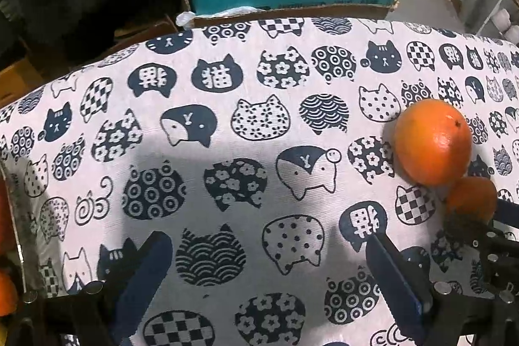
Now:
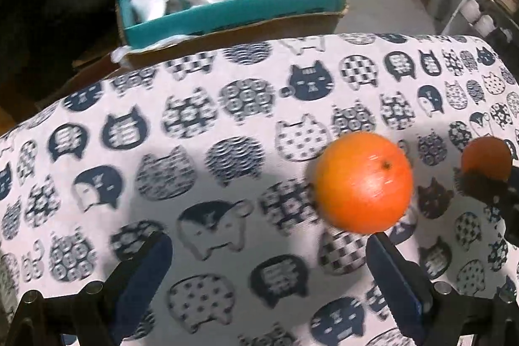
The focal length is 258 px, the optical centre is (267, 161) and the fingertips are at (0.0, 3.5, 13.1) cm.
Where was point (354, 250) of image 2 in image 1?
[422, 203]
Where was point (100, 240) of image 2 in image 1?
[190, 175]
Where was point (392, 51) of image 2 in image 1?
[445, 43]
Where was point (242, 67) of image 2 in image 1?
[329, 36]
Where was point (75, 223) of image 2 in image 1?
[161, 156]
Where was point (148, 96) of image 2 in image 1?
[242, 47]
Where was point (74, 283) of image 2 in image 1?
[154, 222]
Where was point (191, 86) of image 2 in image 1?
[284, 45]
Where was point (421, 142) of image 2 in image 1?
[468, 123]
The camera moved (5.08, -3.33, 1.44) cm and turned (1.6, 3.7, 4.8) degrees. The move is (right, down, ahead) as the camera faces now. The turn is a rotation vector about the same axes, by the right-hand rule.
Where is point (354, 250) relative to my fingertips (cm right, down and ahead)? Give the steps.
In image 1: (422, 203)
Lens distortion: large, but it has little effect on this depth
Corrected for the turn = (422, 203) rotated by (-1.6, -3.7, -4.8) degrees = (404, 197)
Parallax in y = 197 - 250 = -53 px
Pixels from centre = 197 - 161 = 36 px
Depth = (focal length * move down - pixels from centre * move ahead) / parallax = (258 * (-3.33) - 36 * 1.44) / (-53) = (-859.14 - 51.84) / (-53) = -910.98 / (-53) = 17.2 cm
Right of the camera ~ 6.3 cm
Down from the camera ~ 6.4 cm
From the fingertips = (right, down, depth) - fingertips = (6.3, 6.4, 17.2) - (0.0, 3.5, 13.1) = (6.3, 2.9, 4.1) cm
Would the fingertips close on that exact spot? no
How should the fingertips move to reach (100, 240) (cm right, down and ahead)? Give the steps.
In image 1: (190, 175)
Lens distortion: too large to triangulate
Depth ~ 13.1 cm
Right of the camera ~ -10.4 cm
Down from the camera ~ 4.9 cm
From the fingertips = (right, down, depth) - fingertips = (-10.4, 4.9, 13.1) - (0.0, 3.5, 13.1) = (-10.4, 1.4, 0.0) cm
Would the fingertips close on that exact spot? no
